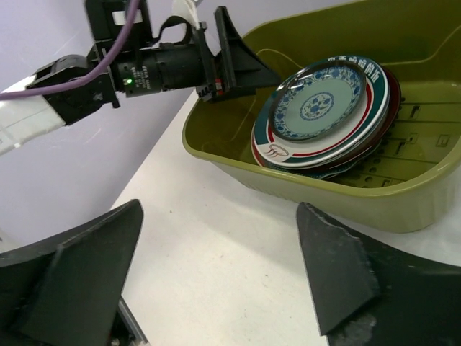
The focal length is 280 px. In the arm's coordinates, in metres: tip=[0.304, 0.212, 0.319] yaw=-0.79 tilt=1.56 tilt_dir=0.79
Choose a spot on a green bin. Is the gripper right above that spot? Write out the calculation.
Green bin: at (400, 190)
Going straight down, the gripper lands at: (360, 314)
Gap right in the picture ≈ 0.087 m
Gap up in the picture ≈ 0.054 m
Picture right, in the arm's axes = (cos(yaw), sin(yaw)) = (cos(-0.79), sin(-0.79)) = (0.704, -0.710)
Picture up, in the arm's axes = (-sin(yaw), cos(yaw)) = (0.710, 0.704)
Move = gap right × picture right + gap up × picture up = 0.087 × (0.704, -0.710) + 0.054 × (0.710, 0.704) = (0.100, -0.024) m
Target = tip + move = (0.304, 0.212) + (0.100, -0.024) = (0.404, 0.188) m
Distance to move = √(0.100² + (-0.024)²) = 0.103 m
Lined up (within 0.02 m)? 0.103 ≥ 0.02, so no
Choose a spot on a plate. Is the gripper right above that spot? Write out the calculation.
Plate: at (315, 100)
Going straight down, the gripper lands at: (360, 314)
Gap right in the picture ≈ 0.033 m (measured in the arm's xy plane; from this camera angle, the point appears left of the landing spot)
Gap up in the picture ≈ 0.278 m
Picture right, in the arm's axes = (cos(yaw), sin(yaw)) = (cos(-0.79), sin(-0.79)) = (0.704, -0.710)
Picture up, in the arm's axes = (-sin(yaw), cos(yaw)) = (0.710, 0.704)
Move = gap right × picture right + gap up × picture up = 0.033 × (0.704, -0.710) + 0.278 × (0.710, 0.704) = (0.221, 0.172) m
Target = tip + move = (0.304, 0.212) + (0.221, 0.172) = (0.525, 0.384) m
Distance to move = √(0.221² + 0.172²) = 0.280 m
Lined up (within 0.02 m)? 0.280 ≥ 0.02, so no
